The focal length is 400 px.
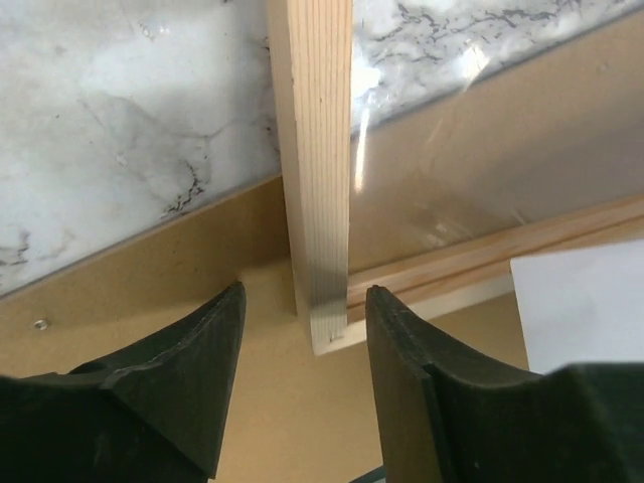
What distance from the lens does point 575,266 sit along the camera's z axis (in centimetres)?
12.6

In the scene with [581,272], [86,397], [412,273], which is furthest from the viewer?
[412,273]

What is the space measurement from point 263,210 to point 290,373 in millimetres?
102

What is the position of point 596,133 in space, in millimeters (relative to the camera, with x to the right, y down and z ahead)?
(117, -49, 167)

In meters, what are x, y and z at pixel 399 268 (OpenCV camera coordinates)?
(0.033, 0.010, 0.174)

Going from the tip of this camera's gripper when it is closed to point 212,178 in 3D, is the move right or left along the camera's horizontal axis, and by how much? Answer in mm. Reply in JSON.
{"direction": "left", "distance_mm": 29}

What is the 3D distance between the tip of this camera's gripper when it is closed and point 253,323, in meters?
0.033

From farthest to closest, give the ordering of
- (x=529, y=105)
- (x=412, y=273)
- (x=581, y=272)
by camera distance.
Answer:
(x=412, y=273) > (x=529, y=105) > (x=581, y=272)

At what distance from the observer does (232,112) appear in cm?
11.4

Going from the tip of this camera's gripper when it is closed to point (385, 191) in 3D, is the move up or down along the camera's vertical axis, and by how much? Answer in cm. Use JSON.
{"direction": "up", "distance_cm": 3.9}

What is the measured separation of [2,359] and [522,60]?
0.685 feet

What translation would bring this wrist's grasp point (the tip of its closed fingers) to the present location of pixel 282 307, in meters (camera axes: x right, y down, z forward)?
(-0.012, 0.007, 0.019)

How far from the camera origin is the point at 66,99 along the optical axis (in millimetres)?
97

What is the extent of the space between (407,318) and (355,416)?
0.181 metres

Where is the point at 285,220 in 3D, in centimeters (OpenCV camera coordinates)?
(-1.4, -0.9, 14.1)

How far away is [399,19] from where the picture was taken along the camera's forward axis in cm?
11.3

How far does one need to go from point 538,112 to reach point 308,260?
106 millimetres

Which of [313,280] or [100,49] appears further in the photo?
[313,280]

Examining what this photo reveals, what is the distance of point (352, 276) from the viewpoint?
169 millimetres

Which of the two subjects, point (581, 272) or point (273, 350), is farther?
point (273, 350)

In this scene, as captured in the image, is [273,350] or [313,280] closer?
[313,280]

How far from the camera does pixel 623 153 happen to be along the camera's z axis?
18.2 cm

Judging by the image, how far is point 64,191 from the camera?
111 mm

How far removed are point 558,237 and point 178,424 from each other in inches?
7.28

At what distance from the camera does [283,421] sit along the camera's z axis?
0.231 m

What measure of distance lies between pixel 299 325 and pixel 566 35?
0.152 m

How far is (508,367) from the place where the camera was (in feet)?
0.236
